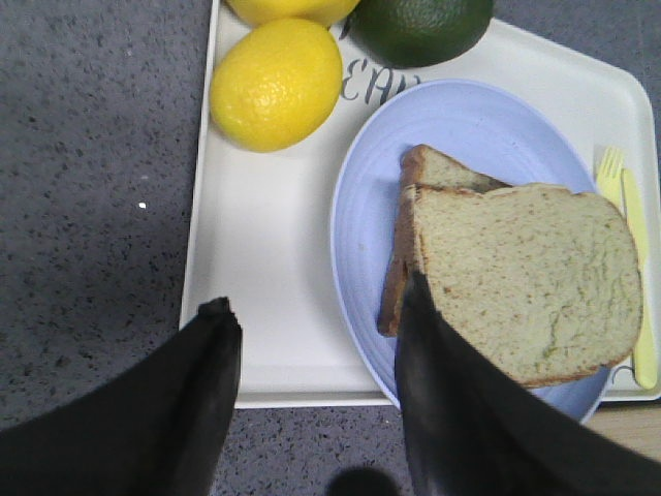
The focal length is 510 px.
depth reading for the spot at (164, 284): 0.250 meters
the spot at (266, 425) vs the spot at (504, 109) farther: The spot at (504, 109)
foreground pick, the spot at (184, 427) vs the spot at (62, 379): The spot at (184, 427)
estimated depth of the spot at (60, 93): 0.244 meters
